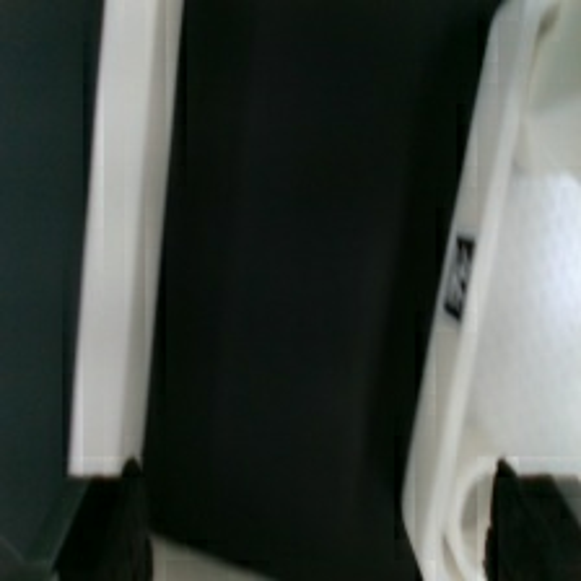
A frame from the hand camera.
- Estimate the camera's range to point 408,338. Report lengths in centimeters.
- 19.5 cm.
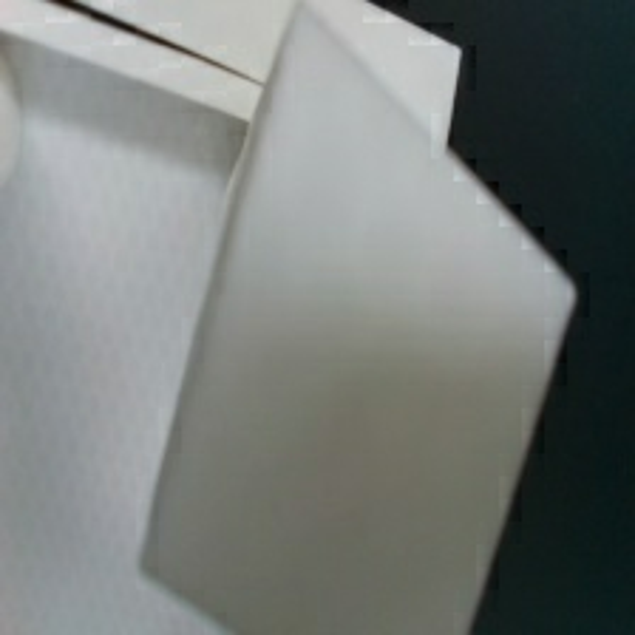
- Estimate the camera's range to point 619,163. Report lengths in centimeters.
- 17.9 cm.
